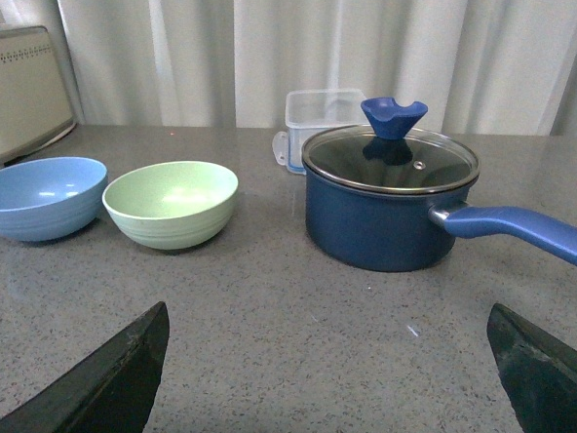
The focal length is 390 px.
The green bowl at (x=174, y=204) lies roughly 37.5 centimeters from the fingertips.
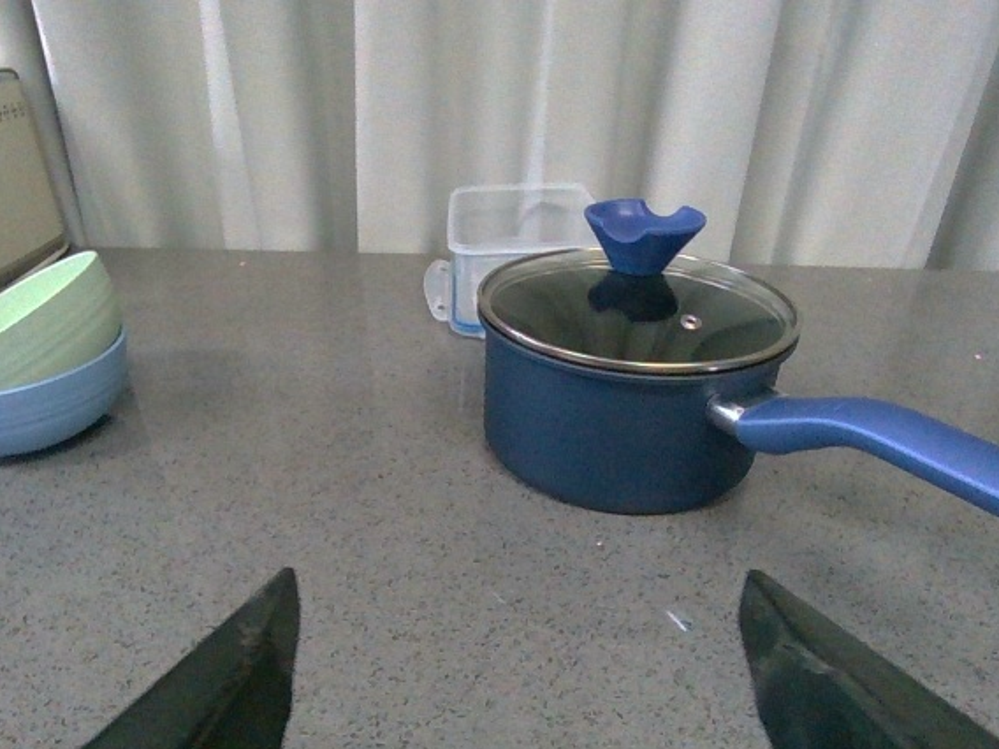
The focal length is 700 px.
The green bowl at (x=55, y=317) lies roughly 35.2 centimeters from the fingertips.
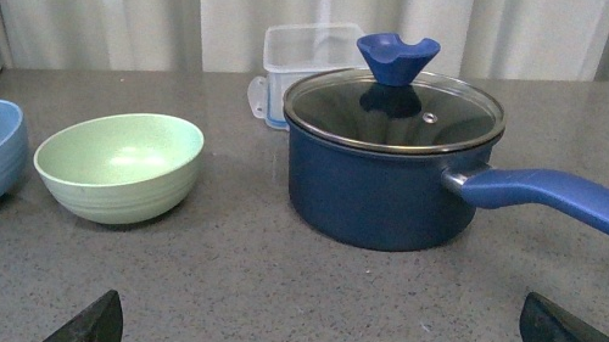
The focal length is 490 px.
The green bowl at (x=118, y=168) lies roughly 37.7 centimeters from the fingertips.
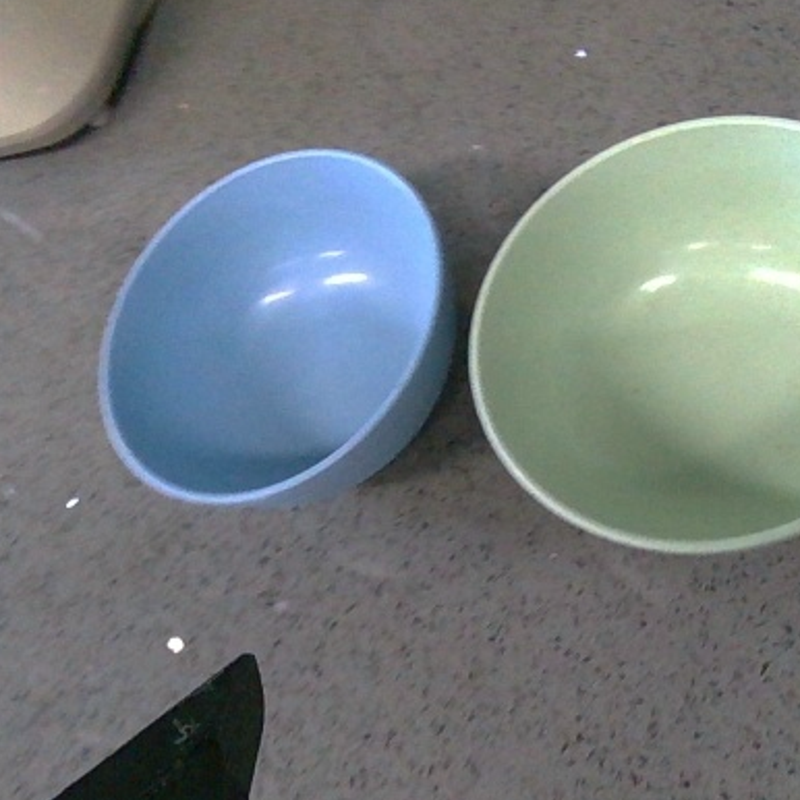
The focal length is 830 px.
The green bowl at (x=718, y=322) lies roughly 20.2 centimeters from the fingertips.
